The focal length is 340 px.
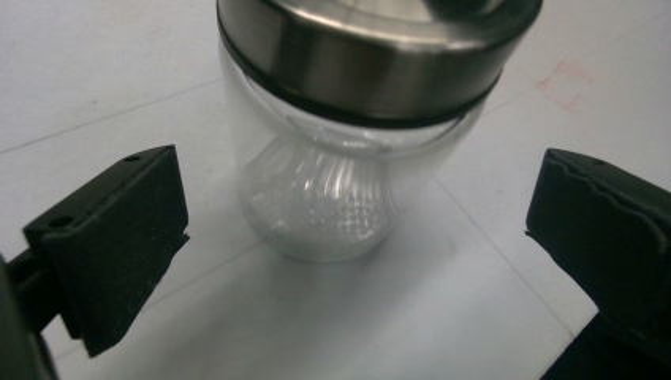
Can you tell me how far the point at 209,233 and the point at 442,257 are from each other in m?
0.101

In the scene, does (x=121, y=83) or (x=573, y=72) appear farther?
(x=573, y=72)

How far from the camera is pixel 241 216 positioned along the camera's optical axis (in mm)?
147

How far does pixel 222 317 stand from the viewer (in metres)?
0.126

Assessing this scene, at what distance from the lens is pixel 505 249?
161mm

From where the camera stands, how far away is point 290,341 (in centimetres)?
12.6

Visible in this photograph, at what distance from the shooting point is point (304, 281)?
138 mm

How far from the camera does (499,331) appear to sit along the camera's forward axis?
0.141 metres

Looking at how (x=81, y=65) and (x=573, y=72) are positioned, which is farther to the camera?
(x=573, y=72)

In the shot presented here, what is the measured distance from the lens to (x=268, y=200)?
6.00 inches

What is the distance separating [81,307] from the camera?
0.187 ft

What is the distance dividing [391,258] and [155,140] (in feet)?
0.393

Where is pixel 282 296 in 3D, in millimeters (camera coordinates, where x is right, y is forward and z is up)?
(-21, 133, -41)

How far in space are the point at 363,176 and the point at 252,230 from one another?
5.8cm

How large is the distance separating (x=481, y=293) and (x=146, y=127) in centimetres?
16.9

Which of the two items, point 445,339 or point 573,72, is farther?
point 573,72

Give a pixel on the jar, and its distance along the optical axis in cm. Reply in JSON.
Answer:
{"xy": [333, 189], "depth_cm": 16.1}

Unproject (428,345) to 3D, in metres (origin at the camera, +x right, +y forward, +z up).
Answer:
(0.036, 0.133, -0.061)
